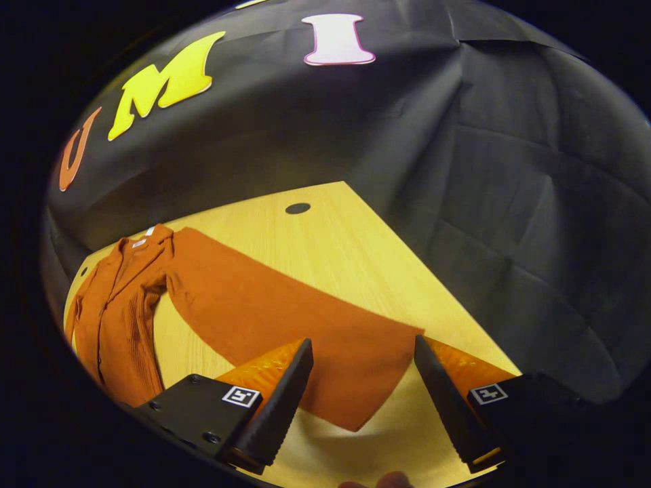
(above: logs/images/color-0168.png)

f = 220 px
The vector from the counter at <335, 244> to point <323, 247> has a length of 0.7 inches.
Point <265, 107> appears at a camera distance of 15.4 inches.
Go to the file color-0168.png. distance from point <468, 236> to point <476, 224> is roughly 2.0 inches
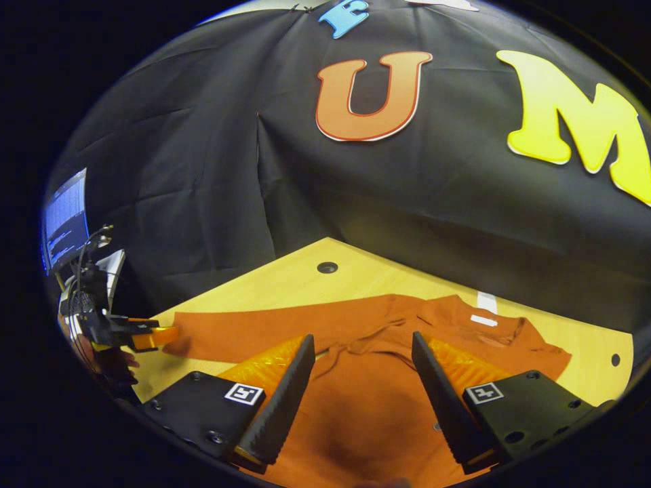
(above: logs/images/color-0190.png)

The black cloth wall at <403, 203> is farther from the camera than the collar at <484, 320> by 4.6 inches.
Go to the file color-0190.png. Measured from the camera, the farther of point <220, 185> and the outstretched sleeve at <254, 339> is point <220, 185>.
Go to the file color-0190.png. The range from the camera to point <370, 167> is 17.7 inches.
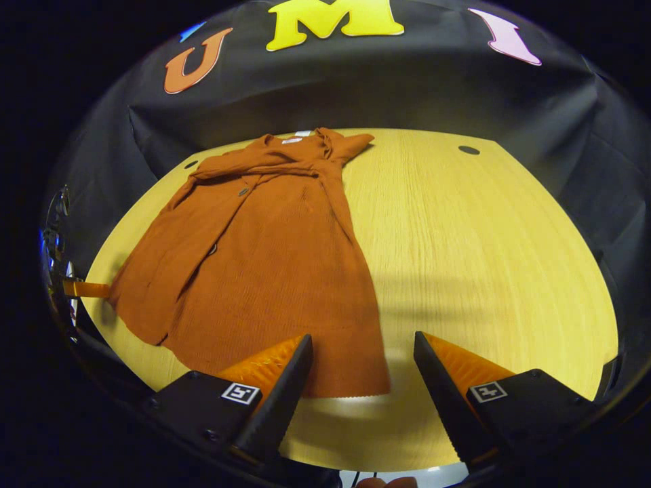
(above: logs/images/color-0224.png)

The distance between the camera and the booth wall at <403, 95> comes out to 16.0 inches.
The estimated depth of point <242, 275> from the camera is 9.0 inches.
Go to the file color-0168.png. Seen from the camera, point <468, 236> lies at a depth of 21.0 inches.
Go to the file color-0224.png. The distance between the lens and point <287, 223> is 10.7 inches.
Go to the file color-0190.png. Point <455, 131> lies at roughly 11.4 inches from the camera.
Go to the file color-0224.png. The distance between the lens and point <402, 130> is 19.9 inches.
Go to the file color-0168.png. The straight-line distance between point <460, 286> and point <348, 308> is 22.0 inches.
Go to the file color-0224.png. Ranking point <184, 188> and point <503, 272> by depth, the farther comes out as point <184, 188>.
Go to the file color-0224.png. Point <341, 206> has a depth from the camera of 10.8 inches.
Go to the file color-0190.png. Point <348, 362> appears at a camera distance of 10.9 inches.
